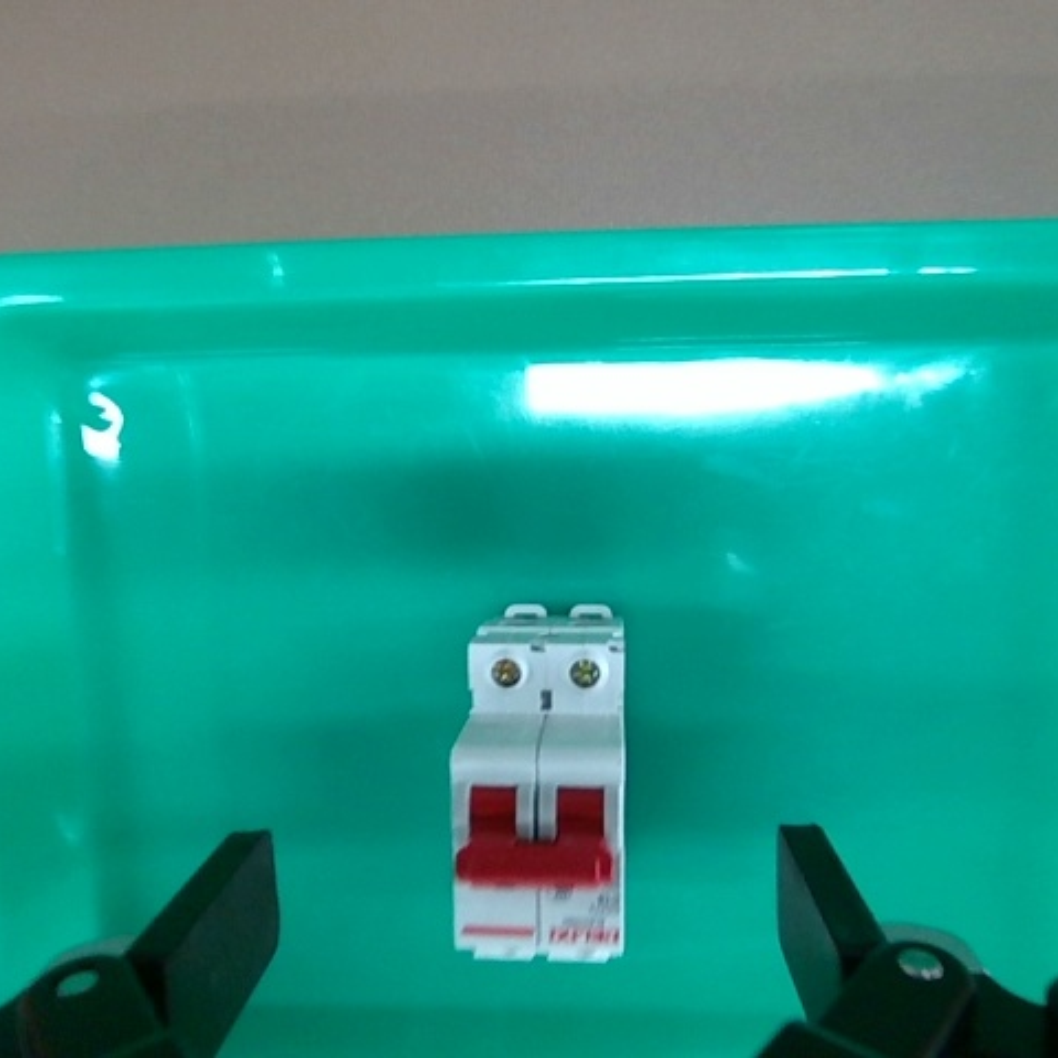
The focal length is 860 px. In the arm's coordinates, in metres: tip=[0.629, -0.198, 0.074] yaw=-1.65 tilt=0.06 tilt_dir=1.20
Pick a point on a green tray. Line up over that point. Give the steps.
Green tray: pixel (913, 494)
Where the gripper would land: (533, 816)
Offset right in the picture: about 0.095 m
Offset up in the picture: about 0.062 m
Picture right, in the arm's axes = (cos(yaw), sin(yaw)) = (cos(-1.65), sin(-1.65)) = (-0.079, -0.997)
Picture up, in the arm's axes = (-sin(yaw), cos(yaw)) = (0.997, -0.079)
Move = offset right * picture right + offset up * picture up = 0.095 * (-0.079, -0.997) + 0.062 * (0.997, -0.079) = (0.054, -0.100) m
Goal = tip + move = (0.629, -0.198) + (0.054, -0.100) = (0.683, -0.298) m
Length of the move = sqrt(0.054^2 + (-0.100)^2) = 0.114 m
Already lined up (within 0.02 m)? 0.114 >= 0.02, so no
